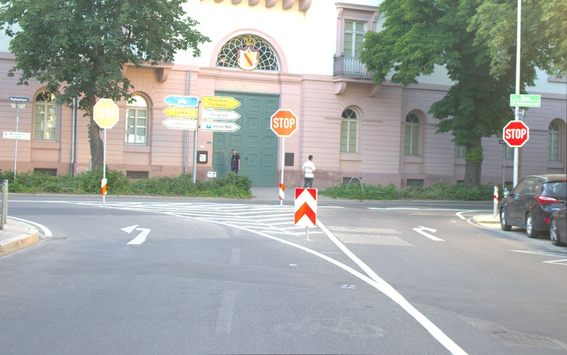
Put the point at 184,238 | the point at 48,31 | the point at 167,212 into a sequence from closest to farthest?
the point at 184,238 < the point at 167,212 < the point at 48,31

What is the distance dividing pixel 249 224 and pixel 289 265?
29.3 ft

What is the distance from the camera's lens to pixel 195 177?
42387mm

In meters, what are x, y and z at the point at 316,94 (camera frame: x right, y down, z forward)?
(1.68, -3.85, 49.36)

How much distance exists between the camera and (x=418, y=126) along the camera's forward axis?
5286 cm

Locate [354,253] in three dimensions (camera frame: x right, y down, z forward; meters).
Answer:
(1.27, 1.38, 17.70)

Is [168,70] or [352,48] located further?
[352,48]

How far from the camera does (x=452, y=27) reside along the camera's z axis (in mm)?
44352

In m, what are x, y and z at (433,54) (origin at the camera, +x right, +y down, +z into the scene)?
(6.49, -5.08, 43.30)

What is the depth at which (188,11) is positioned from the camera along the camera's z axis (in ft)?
131

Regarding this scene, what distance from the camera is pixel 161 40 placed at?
39846 millimetres

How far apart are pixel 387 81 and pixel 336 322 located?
123ft

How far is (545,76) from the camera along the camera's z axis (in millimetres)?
48511

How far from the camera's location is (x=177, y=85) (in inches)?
1831

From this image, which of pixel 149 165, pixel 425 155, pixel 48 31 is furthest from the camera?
pixel 425 155

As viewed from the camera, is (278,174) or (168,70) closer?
(168,70)

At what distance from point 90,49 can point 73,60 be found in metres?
6.54

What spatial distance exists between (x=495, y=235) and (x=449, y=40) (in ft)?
67.2

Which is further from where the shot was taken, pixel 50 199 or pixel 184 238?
pixel 50 199

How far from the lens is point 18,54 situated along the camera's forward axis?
44073 mm

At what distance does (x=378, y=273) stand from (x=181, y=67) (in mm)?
32737

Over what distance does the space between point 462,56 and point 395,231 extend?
2072 centimetres

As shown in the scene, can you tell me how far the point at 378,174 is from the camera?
166ft
